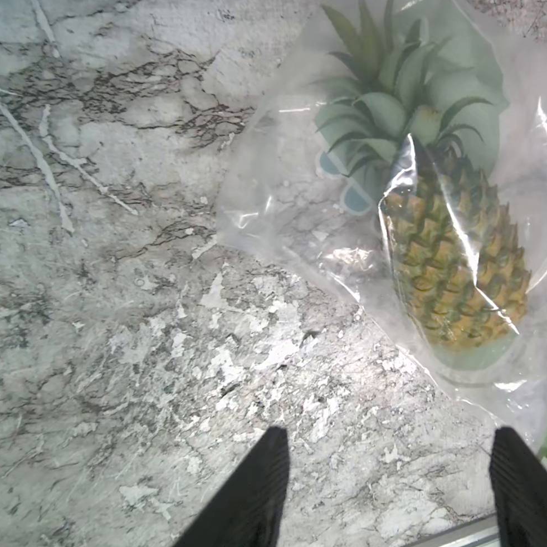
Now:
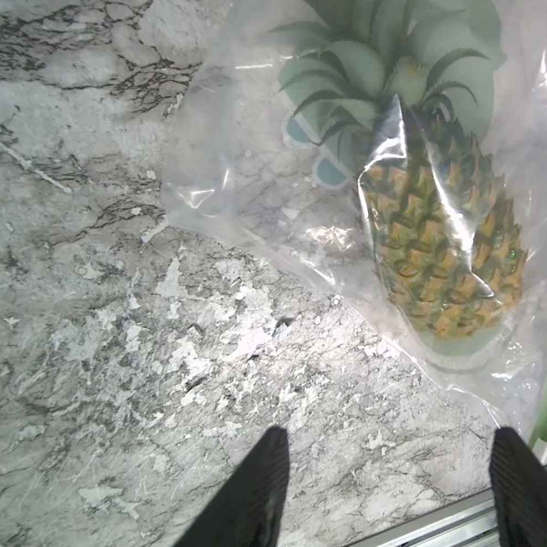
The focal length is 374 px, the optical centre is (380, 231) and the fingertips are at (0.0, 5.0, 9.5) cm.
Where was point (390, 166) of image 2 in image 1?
[409, 195]
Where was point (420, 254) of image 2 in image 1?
[434, 271]
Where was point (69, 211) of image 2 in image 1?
[134, 230]
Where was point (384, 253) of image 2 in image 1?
[402, 270]
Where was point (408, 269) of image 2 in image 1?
[424, 284]
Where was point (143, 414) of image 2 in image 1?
[181, 417]
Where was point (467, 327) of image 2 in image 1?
[476, 338]
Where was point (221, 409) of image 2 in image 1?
[250, 415]
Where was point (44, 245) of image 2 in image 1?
[111, 259]
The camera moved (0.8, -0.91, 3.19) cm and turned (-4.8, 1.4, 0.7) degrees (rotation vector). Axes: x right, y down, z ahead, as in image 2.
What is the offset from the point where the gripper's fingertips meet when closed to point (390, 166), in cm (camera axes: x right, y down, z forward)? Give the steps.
Same point in image 1: (409, 195)
Lens distortion: small
Corrected for the turn = (409, 195) rotated by (4.8, -1.4, -0.7) degrees = (399, 163)
Disparity in x = 399 − 390 = 9 px, too small to triangulate
Estimated depth ≈ 20.8 cm
Right of the camera ≈ 0.6 cm
Down from the camera ≈ -3.4 cm
From the fingertips = (right, down, depth) − fingertips = (0.6, -3.4, 20.8) − (0.0, 5.0, 9.5) = (0.6, -8.4, 11.3) cm
Between the fingers? no
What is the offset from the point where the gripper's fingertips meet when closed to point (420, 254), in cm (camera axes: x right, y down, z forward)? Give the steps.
Same point in image 1: (434, 271)
Lens distortion: small, but non-square pixels can throw off triangulation
Estimated depth ≈ 21.7 cm
Right of the camera = (x − centre x) × depth ÷ focal length = (420 − 380) × 21.7 ÷ 374 = 2.3 cm
Down from the camera = (y − centre y) × depth ÷ focal length = (254 − 231) × 21.7 ÷ 374 = 1.3 cm
From the fingertips = (right, down, depth) − fingertips = (2.3, 1.3, 21.7) − (0.0, 5.0, 9.5) = (2.3, -3.7, 12.2) cm
Between the fingers? no
